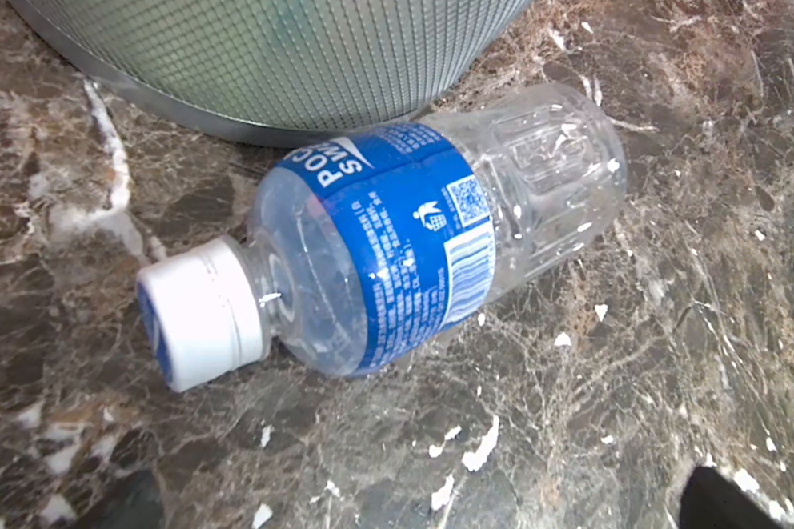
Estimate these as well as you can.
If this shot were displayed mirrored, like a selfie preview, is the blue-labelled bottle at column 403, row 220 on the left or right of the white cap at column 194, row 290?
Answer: Left.
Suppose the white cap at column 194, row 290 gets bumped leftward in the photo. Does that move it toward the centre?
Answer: No.
